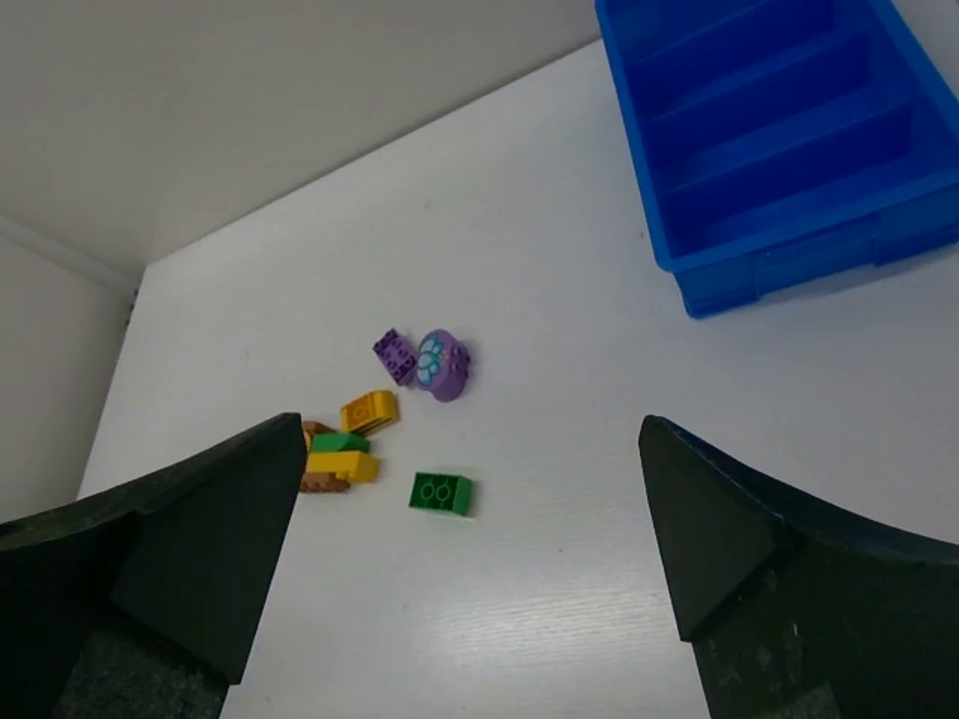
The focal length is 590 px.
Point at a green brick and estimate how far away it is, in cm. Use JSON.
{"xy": [438, 493], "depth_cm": 49.7}
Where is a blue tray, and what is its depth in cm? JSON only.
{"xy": [794, 123], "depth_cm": 50.2}
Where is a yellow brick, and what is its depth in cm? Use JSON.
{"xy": [354, 468], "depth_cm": 54.1}
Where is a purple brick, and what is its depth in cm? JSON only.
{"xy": [394, 351], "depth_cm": 59.2}
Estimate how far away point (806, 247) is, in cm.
39.6
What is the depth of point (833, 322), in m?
0.421
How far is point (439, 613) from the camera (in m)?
0.474
